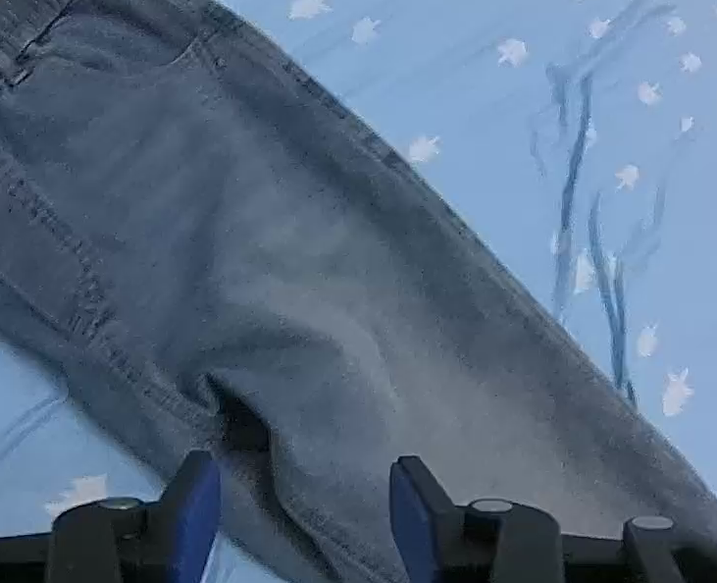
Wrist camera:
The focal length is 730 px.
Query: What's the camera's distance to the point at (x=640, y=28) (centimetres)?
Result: 73.2 centimetres.
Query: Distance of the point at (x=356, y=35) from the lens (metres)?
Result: 0.573 metres.
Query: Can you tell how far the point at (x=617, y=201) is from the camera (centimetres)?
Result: 59.9 centimetres.
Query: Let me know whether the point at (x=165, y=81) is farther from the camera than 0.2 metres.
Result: Yep.
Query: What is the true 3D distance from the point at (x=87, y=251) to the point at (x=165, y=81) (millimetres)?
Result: 132 millimetres.
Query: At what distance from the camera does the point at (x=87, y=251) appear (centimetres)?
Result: 36.5 centimetres.
